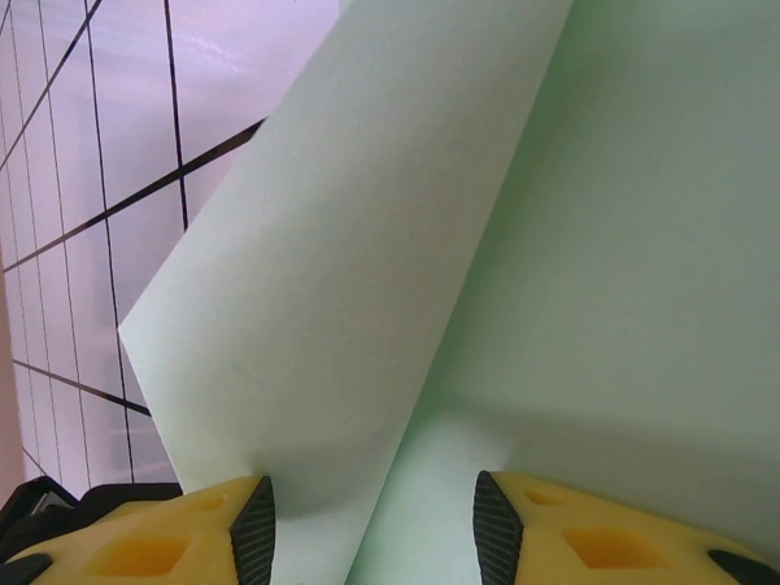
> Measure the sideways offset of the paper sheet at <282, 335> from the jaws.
left by 1.8cm
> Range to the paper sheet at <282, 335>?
~9.7cm
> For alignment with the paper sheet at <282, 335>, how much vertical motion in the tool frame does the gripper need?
up by 2.5cm
